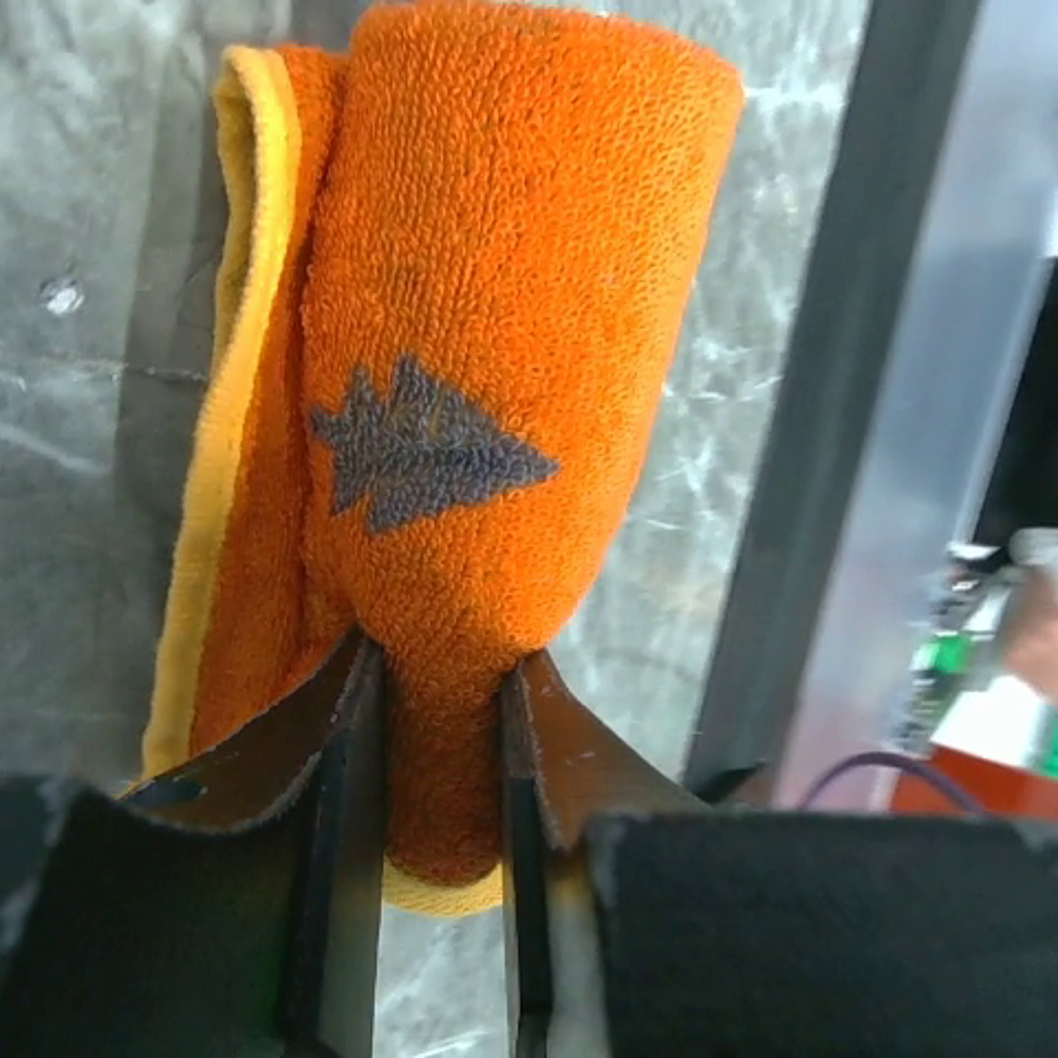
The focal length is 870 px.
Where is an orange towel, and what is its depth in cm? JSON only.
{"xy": [472, 197], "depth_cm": 10.5}
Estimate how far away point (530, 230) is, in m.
0.106
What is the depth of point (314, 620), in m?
0.134
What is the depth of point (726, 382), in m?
0.269
